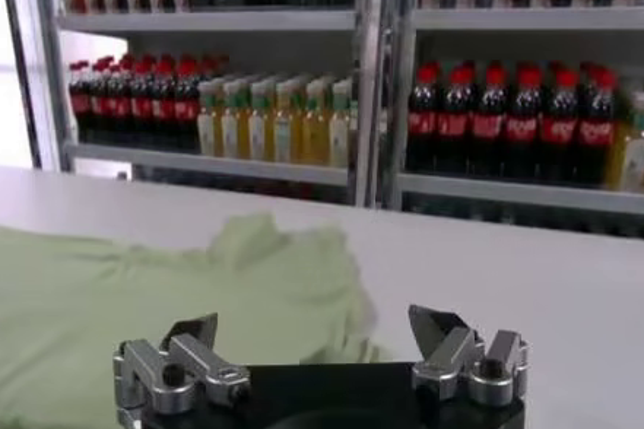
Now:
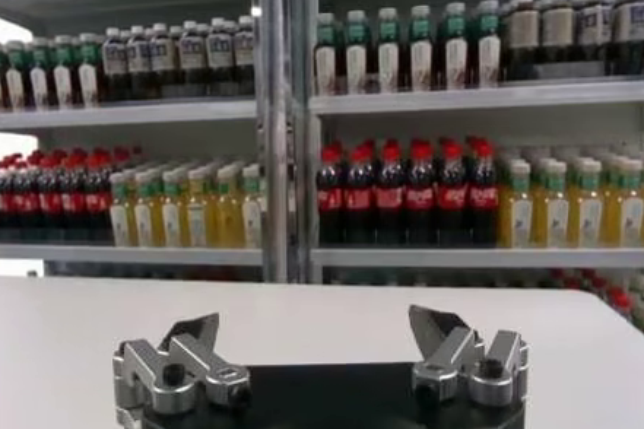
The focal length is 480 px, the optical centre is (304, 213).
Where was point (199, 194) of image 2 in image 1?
[286, 109]
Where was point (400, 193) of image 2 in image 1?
[500, 122]
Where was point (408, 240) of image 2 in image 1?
[501, 172]
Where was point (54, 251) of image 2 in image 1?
[144, 156]
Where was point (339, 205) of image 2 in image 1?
[432, 129]
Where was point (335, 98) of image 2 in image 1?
[439, 11]
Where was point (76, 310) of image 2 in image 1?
[176, 217]
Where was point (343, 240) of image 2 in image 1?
[433, 166]
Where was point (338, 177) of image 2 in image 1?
[433, 99]
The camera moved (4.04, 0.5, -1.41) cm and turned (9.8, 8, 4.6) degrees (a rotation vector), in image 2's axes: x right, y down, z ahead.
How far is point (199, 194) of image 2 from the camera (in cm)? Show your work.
Match in image 1: (286, 109)
Lens distortion: small
Without the rotation = (286, 109) rotated by (-9.8, -8, -4.6) degrees = (214, 196)
Shift in x = 214 - 199 = 15 px
Pixels from centre = 214 - 304 = -90 px
Depth = (focal length · move right - pixels from centre · move ahead) / shift = (480 · 4.04 - (-90) · (-1.41)) / 15 = (1939.2 - 126.9) / 15 = 1812.3 / 15 = 120.8 cm
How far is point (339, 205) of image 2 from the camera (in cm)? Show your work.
Match in image 1: (432, 129)
Lens distortion: small
Without the rotation = (432, 129) rotated by (-9.8, -8, -4.6) degrees = (357, 206)
Shift in x = 357 - 339 = 18 px
Pixels from centre = 357 - 304 = 53 px
Depth = (focal length · move right - pixels from centre · move ahead) / shift = (480 · 4.04 - 53 · (-1.41)) / 18 = (1939.2 - (-74.73)) / 18 = 2013.93 / 18 = 111.9 cm
